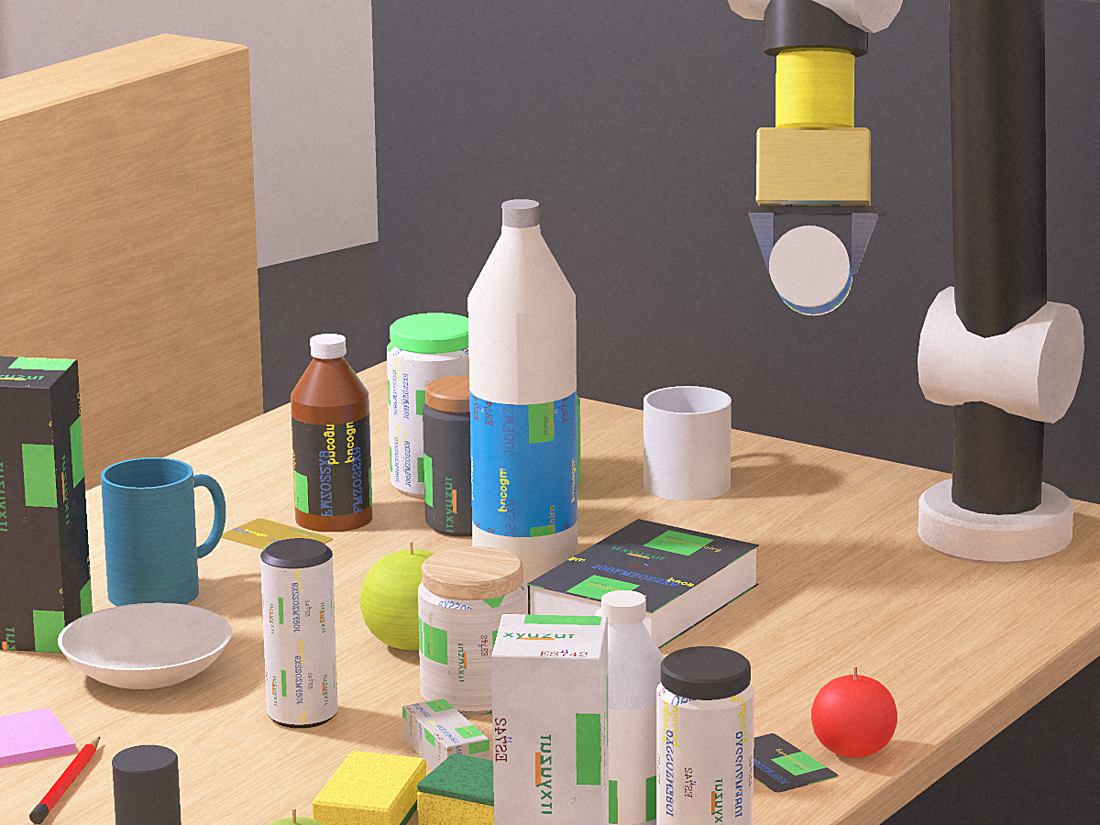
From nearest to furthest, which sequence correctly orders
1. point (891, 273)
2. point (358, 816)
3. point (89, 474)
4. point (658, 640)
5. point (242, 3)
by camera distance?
point (358, 816) < point (658, 640) < point (891, 273) < point (89, 474) < point (242, 3)

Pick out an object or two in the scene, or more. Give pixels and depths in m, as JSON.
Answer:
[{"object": "jar", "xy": [705, 738], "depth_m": 2.170}, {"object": "card", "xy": [268, 533], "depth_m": 2.815}]

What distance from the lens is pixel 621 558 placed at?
2658mm

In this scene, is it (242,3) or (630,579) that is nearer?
(630,579)

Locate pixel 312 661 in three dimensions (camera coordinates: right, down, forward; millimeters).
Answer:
(-175, 183, 2416)

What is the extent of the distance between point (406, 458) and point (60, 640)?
0.463 metres

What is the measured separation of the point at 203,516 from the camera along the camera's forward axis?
2.860 meters

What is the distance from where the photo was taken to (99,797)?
2.326m

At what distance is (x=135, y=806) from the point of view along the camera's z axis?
217.4cm

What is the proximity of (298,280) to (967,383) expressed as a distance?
3734 mm

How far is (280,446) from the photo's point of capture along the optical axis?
3.030 metres

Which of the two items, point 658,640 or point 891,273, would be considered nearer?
point 658,640

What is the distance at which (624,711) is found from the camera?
2.216 meters

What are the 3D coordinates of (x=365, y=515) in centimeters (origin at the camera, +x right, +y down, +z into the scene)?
(-15.9, 8.9, 283.2)

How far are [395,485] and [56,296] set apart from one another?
0.978m

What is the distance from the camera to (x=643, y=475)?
2914mm

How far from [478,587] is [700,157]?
2.335ft

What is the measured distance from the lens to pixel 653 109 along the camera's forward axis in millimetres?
3016
